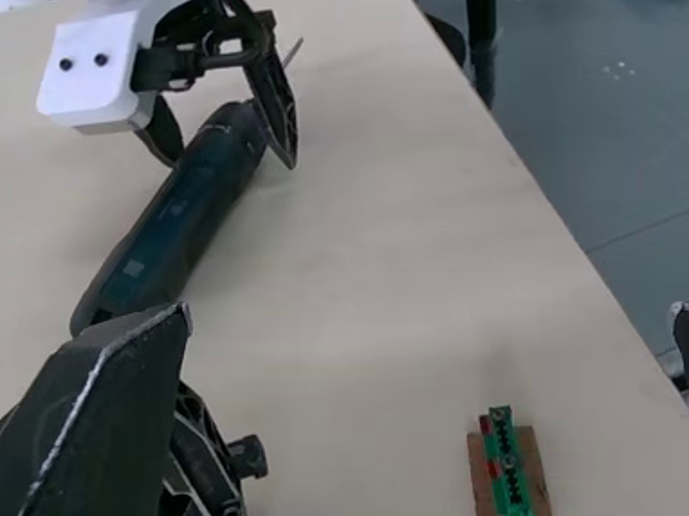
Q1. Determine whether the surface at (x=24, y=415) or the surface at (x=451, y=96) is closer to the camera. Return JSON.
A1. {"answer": "surface at (x=24, y=415)"}

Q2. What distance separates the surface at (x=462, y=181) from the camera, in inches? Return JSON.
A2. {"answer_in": 15.4}

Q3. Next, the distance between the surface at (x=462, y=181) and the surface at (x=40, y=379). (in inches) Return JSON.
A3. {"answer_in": 13.3}

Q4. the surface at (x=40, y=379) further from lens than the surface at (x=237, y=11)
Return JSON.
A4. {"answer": false}

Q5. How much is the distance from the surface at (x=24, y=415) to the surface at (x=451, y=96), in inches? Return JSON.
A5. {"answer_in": 16.1}

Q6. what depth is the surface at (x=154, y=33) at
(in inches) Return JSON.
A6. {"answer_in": 13.6}

